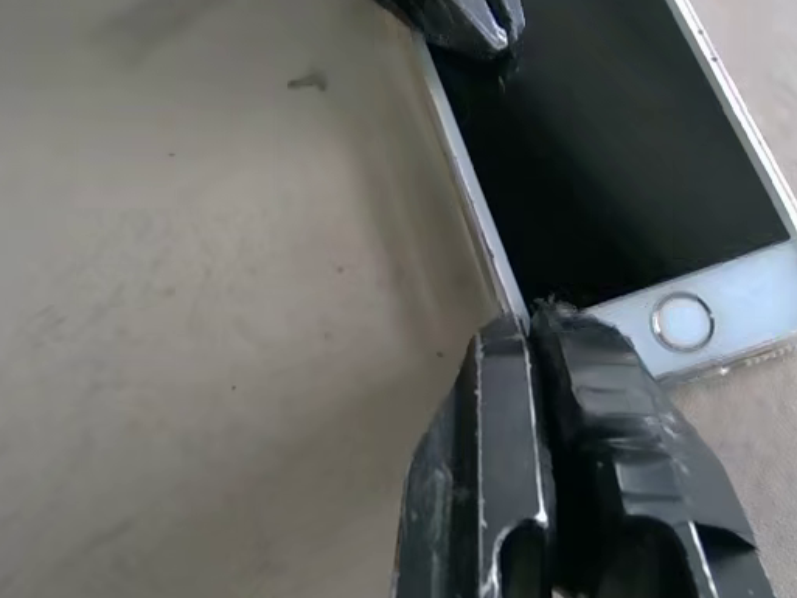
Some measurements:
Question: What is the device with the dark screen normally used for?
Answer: It is used for making calls, sending messages and running apps.

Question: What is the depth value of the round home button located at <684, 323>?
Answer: Estimated at 4.1 in.

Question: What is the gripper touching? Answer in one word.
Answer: Phone

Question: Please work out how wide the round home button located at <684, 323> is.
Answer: It measures about 0.4 in.

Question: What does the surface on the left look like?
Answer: Plain, pale greyish-beige, with dark specks

